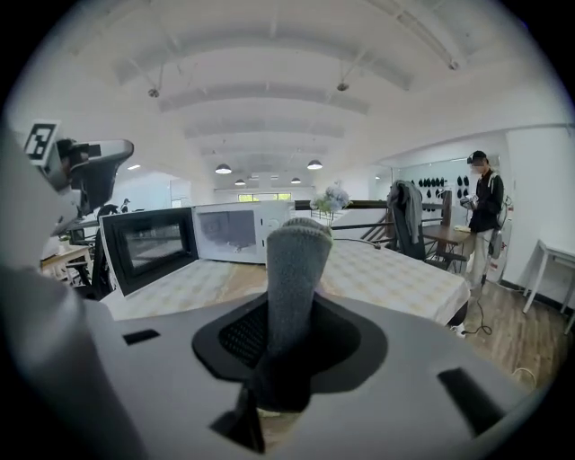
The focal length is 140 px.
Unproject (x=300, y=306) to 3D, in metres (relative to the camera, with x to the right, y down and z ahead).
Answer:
(0.008, 0.056, 0.085)

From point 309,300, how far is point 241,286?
1.144ft

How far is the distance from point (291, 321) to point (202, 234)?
1.991ft

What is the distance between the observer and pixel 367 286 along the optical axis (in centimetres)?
34.2

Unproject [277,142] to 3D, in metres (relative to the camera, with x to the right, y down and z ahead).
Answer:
(-0.417, -3.066, 4.511)

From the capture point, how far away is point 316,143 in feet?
15.228

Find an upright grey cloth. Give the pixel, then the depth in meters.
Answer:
(293, 265), 0.084 meters

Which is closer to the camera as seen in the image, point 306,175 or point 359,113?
point 359,113

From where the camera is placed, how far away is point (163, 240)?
0.389m

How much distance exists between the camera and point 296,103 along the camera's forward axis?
8.978 ft

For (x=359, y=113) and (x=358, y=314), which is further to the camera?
(x=359, y=113)

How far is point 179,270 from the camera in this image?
436 millimetres

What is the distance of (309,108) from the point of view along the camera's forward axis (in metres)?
2.892

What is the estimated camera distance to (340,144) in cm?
432.4

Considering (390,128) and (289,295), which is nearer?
(289,295)

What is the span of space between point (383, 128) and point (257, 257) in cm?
401.2

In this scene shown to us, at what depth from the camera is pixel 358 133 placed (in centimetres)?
336.0

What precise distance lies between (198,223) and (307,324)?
0.602 meters
